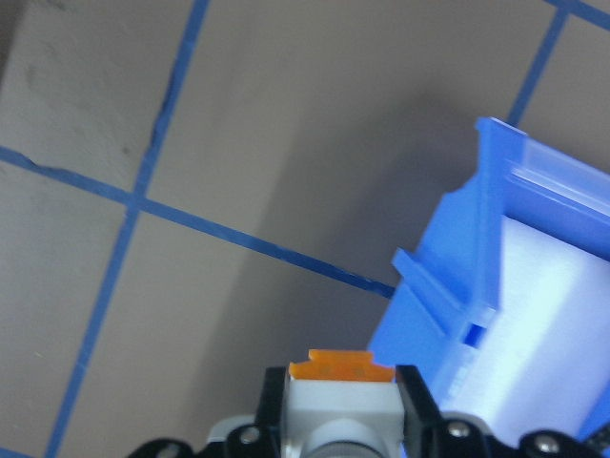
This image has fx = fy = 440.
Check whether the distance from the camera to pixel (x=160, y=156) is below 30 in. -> Yes
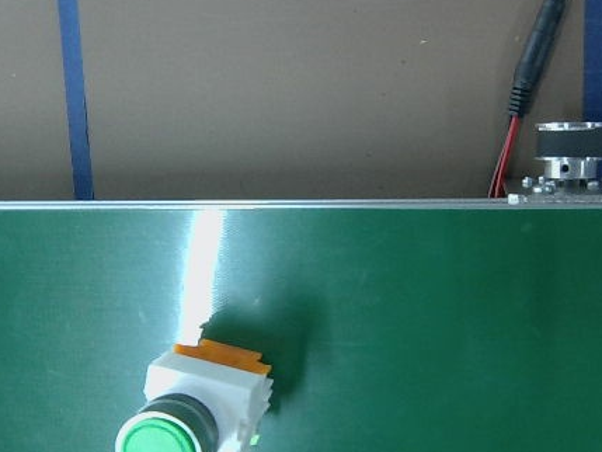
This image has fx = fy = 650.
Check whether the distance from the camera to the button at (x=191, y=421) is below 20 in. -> Yes
